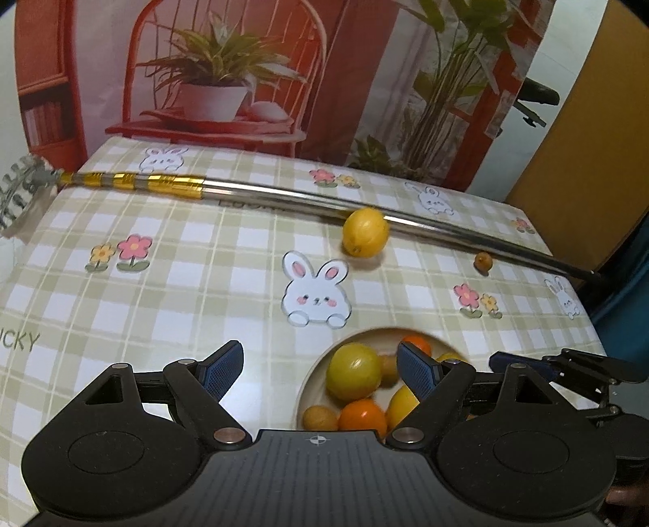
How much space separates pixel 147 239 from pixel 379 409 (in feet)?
0.971

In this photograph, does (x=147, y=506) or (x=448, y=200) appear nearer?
(x=147, y=506)

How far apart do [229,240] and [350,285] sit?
146mm

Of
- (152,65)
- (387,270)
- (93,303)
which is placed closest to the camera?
(93,303)

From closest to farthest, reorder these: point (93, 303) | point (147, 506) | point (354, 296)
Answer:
point (147, 506) → point (93, 303) → point (354, 296)

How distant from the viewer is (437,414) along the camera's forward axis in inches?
2.67

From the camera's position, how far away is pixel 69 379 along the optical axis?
0.186m

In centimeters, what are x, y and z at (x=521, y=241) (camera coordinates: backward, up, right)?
(-51.9, 6.9, 41.5)

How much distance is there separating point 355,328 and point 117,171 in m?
0.410

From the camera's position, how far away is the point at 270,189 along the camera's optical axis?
0.371 meters

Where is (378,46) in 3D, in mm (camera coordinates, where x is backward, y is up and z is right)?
(-488, 471, 122)

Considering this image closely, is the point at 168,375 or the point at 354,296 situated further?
the point at 354,296

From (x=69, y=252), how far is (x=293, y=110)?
525 millimetres

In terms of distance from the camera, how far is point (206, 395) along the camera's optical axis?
0.076 metres

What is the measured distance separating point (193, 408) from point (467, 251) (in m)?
0.459

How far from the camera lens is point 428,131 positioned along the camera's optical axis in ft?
2.166

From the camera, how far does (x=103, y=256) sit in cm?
27.4

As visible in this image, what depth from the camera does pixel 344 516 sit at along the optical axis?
38mm

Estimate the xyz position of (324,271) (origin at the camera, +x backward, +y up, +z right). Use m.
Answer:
(-0.341, 0.003, 0.006)

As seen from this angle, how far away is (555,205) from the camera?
55.2 centimetres

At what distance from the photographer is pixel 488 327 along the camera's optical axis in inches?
13.64

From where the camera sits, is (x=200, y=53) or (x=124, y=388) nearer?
(x=124, y=388)

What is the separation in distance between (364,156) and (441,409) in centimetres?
72.6
